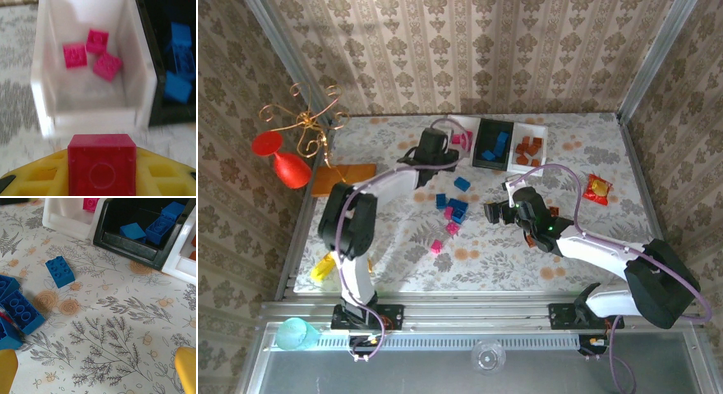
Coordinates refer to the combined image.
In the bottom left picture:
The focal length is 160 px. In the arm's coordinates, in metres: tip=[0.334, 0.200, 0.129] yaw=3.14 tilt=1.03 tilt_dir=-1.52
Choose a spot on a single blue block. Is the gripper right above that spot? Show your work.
Single blue block: at (60, 271)
Spot straight below the gripper: (104, 379)
Error right in the picture ~ -0.062 m
Error up in the picture ~ 0.154 m
Picture right, in the arm's axes = (cos(yaw), sin(yaw)) = (cos(3.14), sin(3.14)) = (-1.000, 0.002)
Picture up, in the arm's axes = (-sin(yaw), cos(yaw)) = (-0.002, -1.000)
Move = error right * picture right + error up * picture up = -0.062 * (-1.000, 0.002) + 0.154 * (-0.002, -1.000) = (0.062, -0.154) m
Target = tip + move = (0.334, 0.200) + (0.062, -0.154) = (0.396, 0.046) m
Length of the move = sqrt(0.062**2 + (-0.154)**2) = 0.166 m
Lined up (within 0.02 m)? 0.166 >= 0.02, so no
